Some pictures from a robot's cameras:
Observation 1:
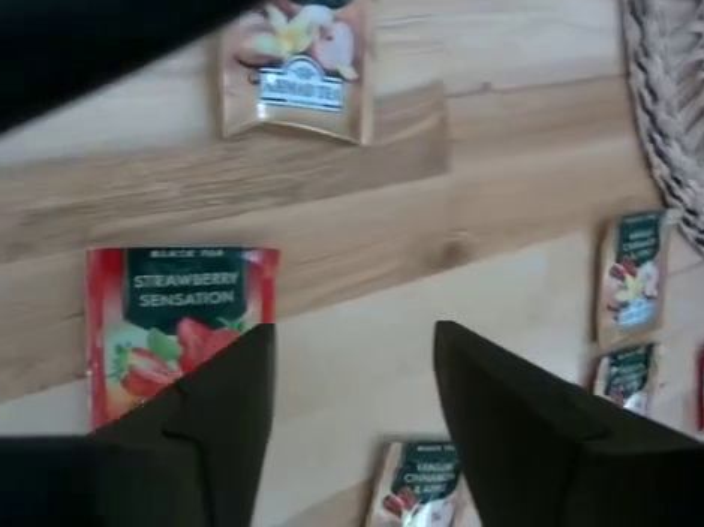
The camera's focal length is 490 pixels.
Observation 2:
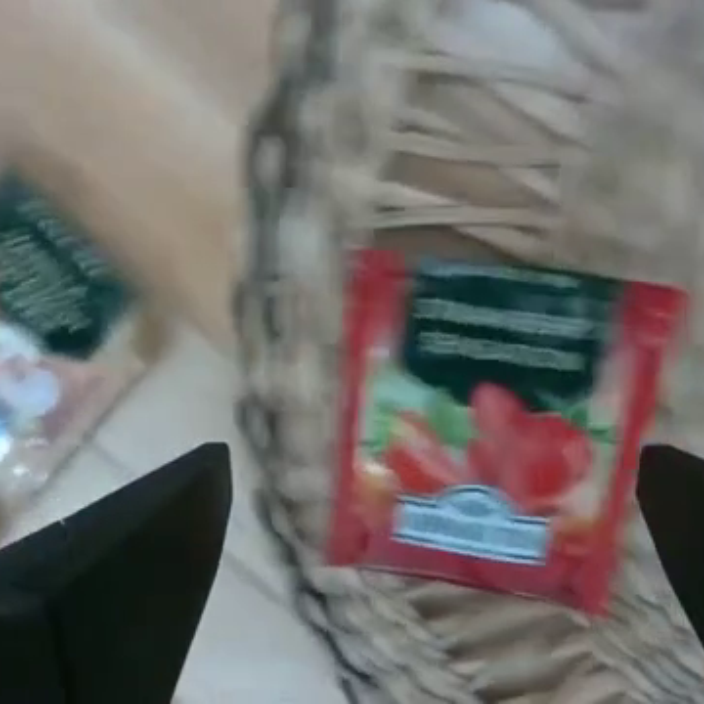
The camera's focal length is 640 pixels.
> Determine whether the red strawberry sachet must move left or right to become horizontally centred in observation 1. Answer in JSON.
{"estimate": "right"}
